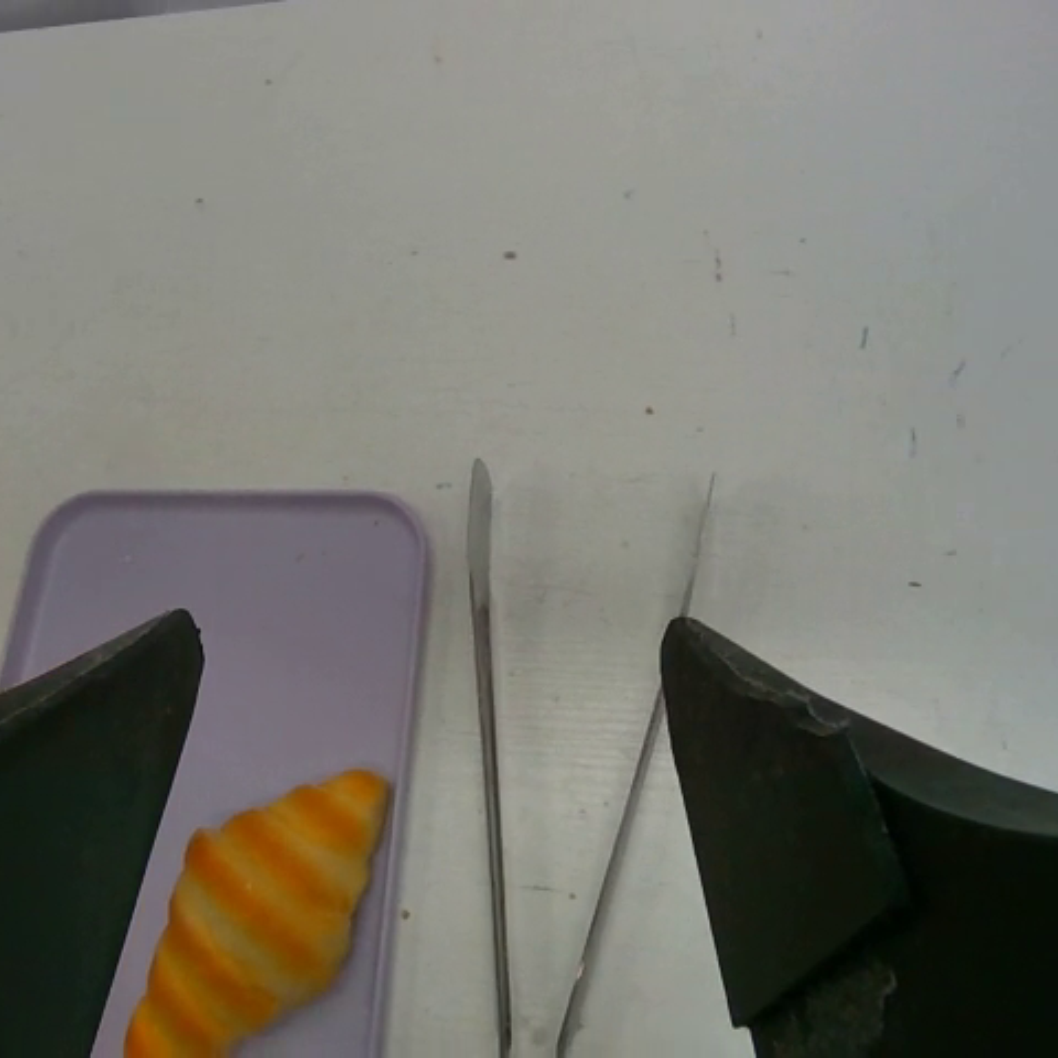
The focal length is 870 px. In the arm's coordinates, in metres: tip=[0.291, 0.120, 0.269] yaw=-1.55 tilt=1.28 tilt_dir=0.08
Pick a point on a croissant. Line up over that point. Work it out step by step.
Croissant: pixel (254, 942)
Where the gripper would land: (570, 793)
Offset right in the image ≈ -0.121 m
Offset up in the image ≈ -0.060 m
Image right, in the arm's axes = (cos(yaw), sin(yaw)) = (cos(-1.55), sin(-1.55)) = (0.021, -1.000)
Image up, in the arm's axes = (-sin(yaw), cos(yaw)) = (1.000, 0.021)
Move = offset right * image right + offset up * image up = -0.121 * (0.021, -1.000) + (-0.060) * (1.000, 0.021) = (-0.063, 0.120) m
Goal = tip + move = (0.291, 0.120) + (-0.063, 0.120) = (0.228, 0.240) m
Distance to move = sqrt((-0.063)^2 + 0.120^2) = 0.136 m
Lined up before moving (within 0.02 m)? 0.136 >= 0.02, so no
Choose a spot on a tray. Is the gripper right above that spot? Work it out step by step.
Tray: pixel (298, 585)
Where the gripper would land: (570, 793)
Offset right in the image ≈ -0.132 m
Offset up in the image ≈ 0.103 m
Image right, in the arm's axes = (cos(yaw), sin(yaw)) = (cos(-1.55), sin(-1.55)) = (0.021, -1.000)
Image up, in the arm's axes = (-sin(yaw), cos(yaw)) = (1.000, 0.021)
Move = offset right * image right + offset up * image up = -0.132 * (0.021, -1.000) + 0.103 * (1.000, 0.021) = (0.100, 0.134) m
Goal = tip + move = (0.291, 0.120) + (0.100, 0.134) = (0.391, 0.254) m
Distance to move = sqrt(0.100^2 + 0.134^2) = 0.167 m
Lined up (within 0.02 m)? 0.167 >= 0.02, so no
